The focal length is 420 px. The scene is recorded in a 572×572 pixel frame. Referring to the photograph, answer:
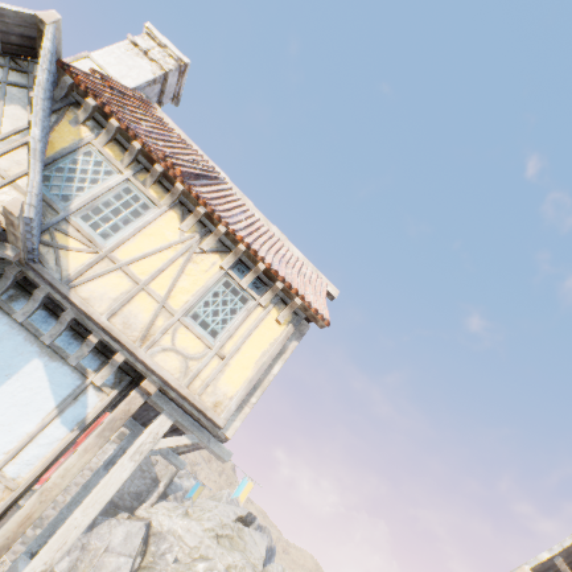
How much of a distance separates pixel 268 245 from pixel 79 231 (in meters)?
4.58

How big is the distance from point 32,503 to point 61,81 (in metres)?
6.99

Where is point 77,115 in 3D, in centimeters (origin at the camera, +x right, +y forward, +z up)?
(-372, 820, 299)

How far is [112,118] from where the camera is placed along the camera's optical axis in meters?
8.15

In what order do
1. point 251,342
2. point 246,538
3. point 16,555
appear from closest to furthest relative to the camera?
point 251,342 < point 16,555 < point 246,538

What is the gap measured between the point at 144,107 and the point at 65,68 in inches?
116

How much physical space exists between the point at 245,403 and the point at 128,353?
2.19 meters

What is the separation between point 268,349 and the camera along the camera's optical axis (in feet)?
27.0

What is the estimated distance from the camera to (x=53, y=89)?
8.14 metres

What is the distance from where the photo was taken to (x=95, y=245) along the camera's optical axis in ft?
24.2

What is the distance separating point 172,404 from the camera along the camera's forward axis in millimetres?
7304

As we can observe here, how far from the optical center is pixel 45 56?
23.6ft

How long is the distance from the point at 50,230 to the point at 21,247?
837 mm

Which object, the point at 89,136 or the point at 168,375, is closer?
the point at 168,375

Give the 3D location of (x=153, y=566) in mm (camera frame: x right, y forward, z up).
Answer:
(-11763, 36036, -25141)

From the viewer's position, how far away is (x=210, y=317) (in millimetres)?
7893

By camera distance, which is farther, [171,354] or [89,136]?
[89,136]

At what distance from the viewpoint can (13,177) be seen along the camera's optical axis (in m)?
6.88

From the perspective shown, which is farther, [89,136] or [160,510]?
[160,510]

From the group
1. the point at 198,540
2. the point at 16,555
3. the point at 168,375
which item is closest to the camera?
the point at 168,375

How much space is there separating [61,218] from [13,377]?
2.62m

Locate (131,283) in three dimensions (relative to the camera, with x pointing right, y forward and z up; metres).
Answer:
(-2.62, 7.44, 0.00)

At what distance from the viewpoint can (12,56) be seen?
791 centimetres
